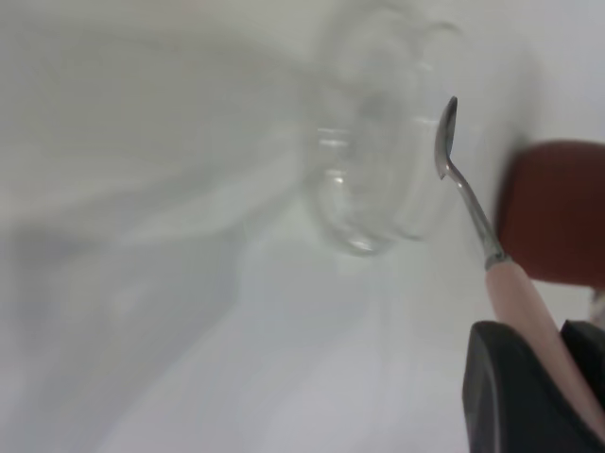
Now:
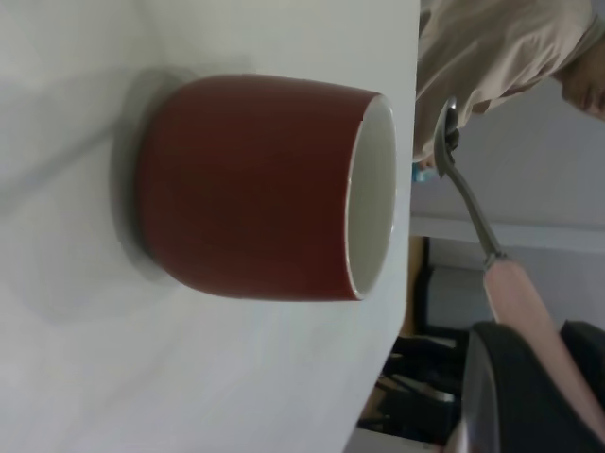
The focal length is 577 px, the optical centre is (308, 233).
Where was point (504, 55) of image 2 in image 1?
out of view
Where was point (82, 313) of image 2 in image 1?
[464, 260]
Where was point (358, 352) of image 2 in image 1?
out of view
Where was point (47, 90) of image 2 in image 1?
[490, 123]
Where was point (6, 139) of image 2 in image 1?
[475, 139]
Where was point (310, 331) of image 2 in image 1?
hidden
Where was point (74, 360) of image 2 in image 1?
[456, 287]
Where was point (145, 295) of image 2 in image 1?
[481, 274]
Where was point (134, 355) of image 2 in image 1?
[469, 311]
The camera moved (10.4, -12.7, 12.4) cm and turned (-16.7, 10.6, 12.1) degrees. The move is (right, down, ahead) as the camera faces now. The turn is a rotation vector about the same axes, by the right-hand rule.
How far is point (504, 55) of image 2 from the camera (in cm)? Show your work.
Same point in image 1: out of view, so can't triangulate
Estimated depth ≈ 110.9 cm
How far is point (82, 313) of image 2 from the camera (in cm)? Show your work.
Same point in image 1: (464, 260)
Lens distortion: small
With the camera's turn undone = (464, 260) rotated by (16.7, -10.6, -12.1) degrees = (342, 69)
Disparity in x = 342 - 82 = 260 px
Pixels from centre = 342 - 308 = 34 px
Depth = (focal length · move right - pixels from centre · move ahead) / disparity = (577 · 10.4 - 34 · 12.4) / 260 = (6000.8 - 421.6) / 260 = 5579.2 / 260 = 21.5 cm
